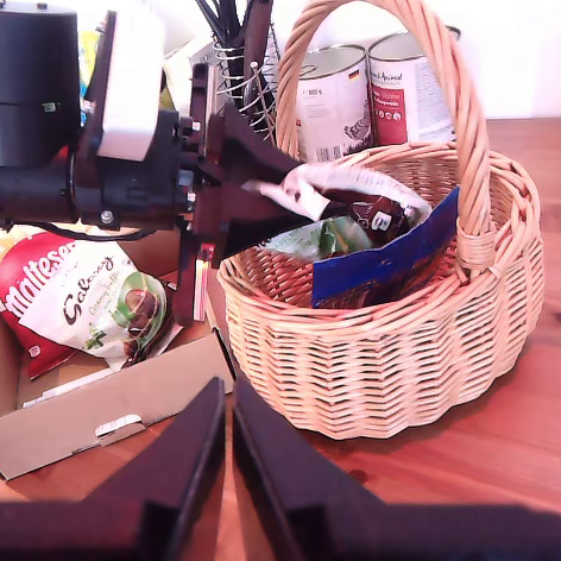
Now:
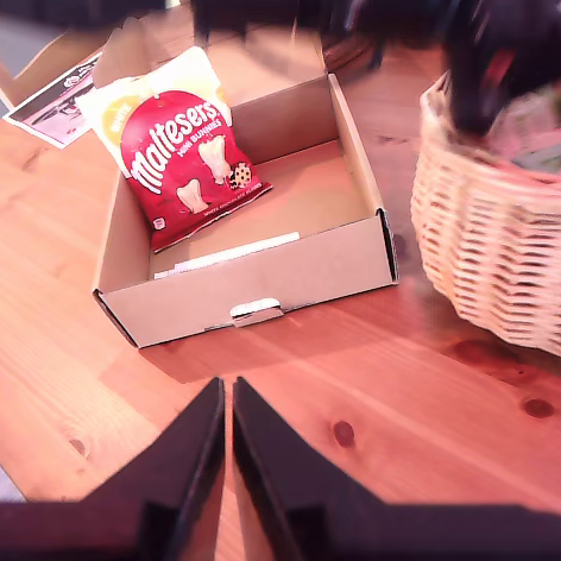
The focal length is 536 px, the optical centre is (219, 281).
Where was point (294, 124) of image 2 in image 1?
[148, 258]
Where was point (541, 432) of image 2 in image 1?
hidden
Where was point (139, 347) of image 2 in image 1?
[7, 479]
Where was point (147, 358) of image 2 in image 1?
[16, 489]
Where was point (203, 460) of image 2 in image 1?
on the gripper
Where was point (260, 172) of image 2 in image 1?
hidden
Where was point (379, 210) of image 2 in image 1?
[214, 329]
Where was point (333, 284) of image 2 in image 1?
[186, 395]
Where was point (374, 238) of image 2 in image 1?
[214, 352]
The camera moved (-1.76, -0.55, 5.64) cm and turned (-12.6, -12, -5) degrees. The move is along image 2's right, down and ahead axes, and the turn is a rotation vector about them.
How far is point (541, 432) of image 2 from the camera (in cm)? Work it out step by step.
Same point in image 1: hidden, so can't triangulate
Estimated depth ≈ 27.6 cm
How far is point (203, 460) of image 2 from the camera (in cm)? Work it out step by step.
Same point in image 1: it moves with the camera, so can't triangulate
Estimated depth ≈ 9.0 cm
